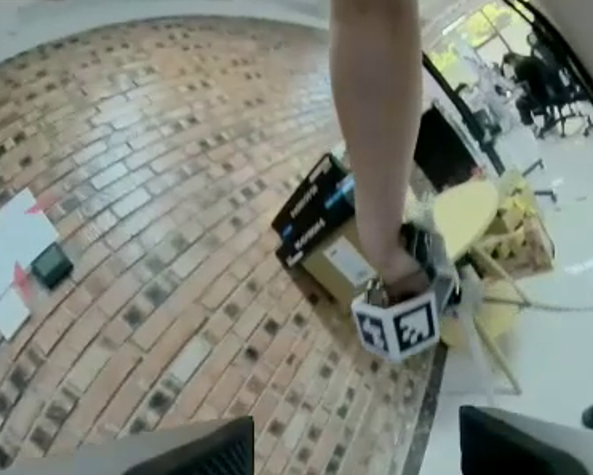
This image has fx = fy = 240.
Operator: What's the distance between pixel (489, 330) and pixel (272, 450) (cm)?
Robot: 85.5 cm
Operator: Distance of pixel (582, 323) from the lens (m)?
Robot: About 0.496 m.
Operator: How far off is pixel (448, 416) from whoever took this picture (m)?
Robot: Around 0.713 m.
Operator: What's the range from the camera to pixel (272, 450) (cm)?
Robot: About 51.0 cm.
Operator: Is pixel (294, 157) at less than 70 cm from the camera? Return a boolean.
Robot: false
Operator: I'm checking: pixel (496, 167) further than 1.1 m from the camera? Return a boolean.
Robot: true
